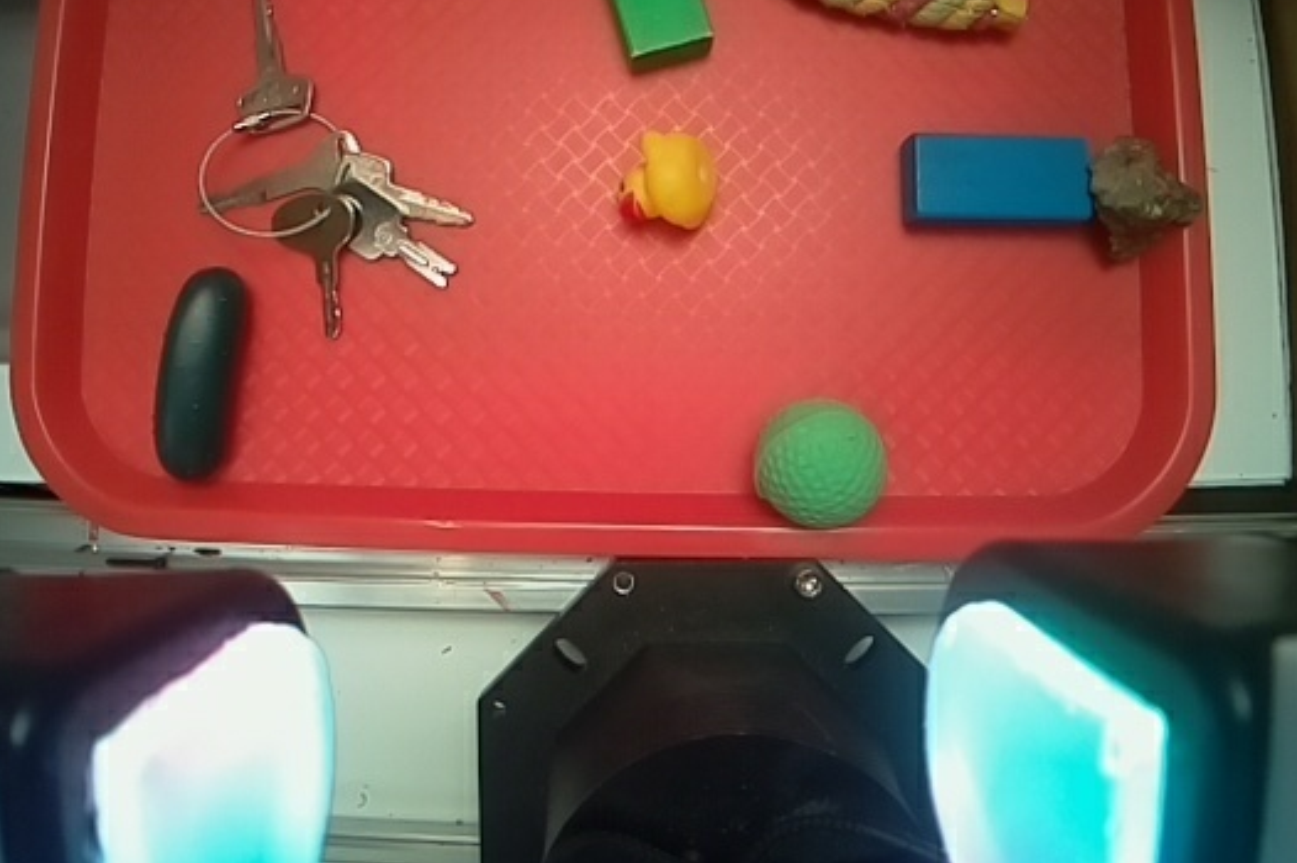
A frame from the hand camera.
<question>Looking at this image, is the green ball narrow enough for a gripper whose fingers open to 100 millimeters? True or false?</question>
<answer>true</answer>
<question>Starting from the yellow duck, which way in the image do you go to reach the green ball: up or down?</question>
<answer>down</answer>
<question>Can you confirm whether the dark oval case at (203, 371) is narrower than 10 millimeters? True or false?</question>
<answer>false</answer>
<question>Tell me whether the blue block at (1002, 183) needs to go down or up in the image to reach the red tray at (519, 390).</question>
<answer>down</answer>
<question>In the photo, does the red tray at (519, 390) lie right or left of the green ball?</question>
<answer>left</answer>
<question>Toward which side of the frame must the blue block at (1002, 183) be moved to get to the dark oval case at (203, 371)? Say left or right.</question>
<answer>left</answer>
